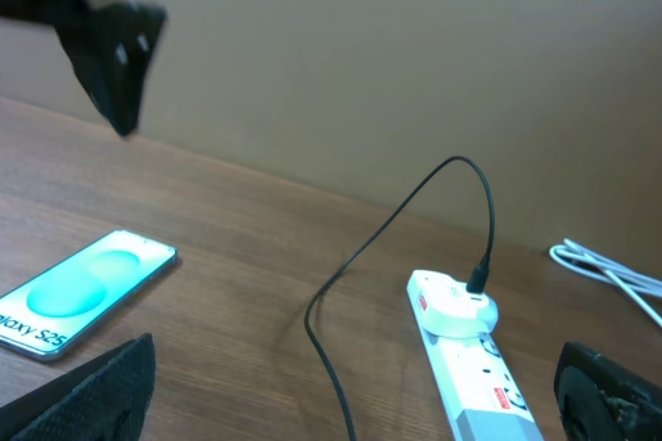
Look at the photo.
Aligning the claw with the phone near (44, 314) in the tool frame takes 22 centimeters left and 12 centimeters down.
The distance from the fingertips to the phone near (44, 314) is 30 centimeters.
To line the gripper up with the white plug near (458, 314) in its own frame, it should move 9 centimeters right and 16 centimeters down.
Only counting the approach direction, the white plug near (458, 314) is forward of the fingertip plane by 22 centimeters.
